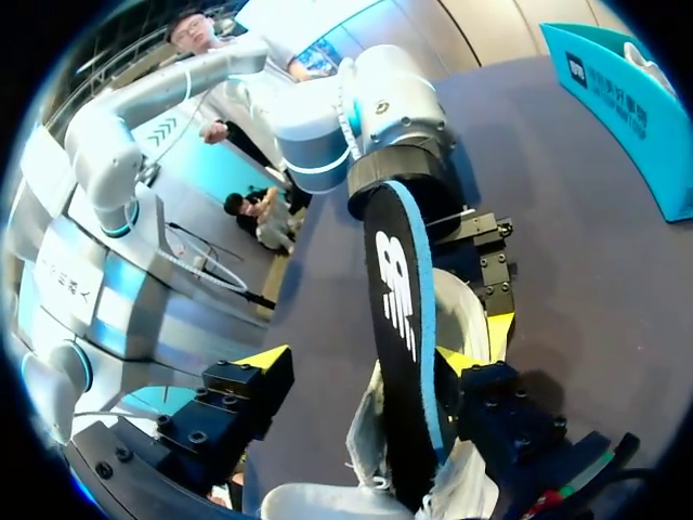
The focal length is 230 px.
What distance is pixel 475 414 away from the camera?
0.058m

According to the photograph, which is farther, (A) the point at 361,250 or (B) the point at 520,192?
(A) the point at 361,250

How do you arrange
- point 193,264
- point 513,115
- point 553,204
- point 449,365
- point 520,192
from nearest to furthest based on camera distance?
1. point 449,365
2. point 553,204
3. point 520,192
4. point 513,115
5. point 193,264

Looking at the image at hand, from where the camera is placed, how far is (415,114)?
16.6 cm

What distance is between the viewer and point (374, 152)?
128mm

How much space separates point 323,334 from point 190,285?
53.3cm

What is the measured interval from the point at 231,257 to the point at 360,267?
2.056m

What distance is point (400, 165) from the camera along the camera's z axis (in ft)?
0.400

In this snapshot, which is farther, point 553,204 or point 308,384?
point 308,384

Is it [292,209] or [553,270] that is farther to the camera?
[292,209]

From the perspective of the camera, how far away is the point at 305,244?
46.0 centimetres

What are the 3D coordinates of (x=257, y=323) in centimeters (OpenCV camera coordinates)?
(-37.5, 20.3, 73.8)

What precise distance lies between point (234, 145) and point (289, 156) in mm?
2524

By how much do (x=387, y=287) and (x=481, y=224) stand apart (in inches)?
3.38

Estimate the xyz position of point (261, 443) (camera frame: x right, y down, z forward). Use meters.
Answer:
(-0.177, 0.311, 0.281)

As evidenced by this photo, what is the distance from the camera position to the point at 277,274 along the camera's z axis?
2.141 meters

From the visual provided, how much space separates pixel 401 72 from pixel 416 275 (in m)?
0.236

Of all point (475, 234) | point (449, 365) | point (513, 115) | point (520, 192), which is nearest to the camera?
point (449, 365)

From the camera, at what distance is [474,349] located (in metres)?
0.126

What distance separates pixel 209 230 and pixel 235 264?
43.3 cm

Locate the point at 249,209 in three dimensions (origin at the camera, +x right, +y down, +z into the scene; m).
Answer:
(-0.949, -0.479, 1.719)

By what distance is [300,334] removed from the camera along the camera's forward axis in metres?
0.345

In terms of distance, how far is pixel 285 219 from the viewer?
6.964ft
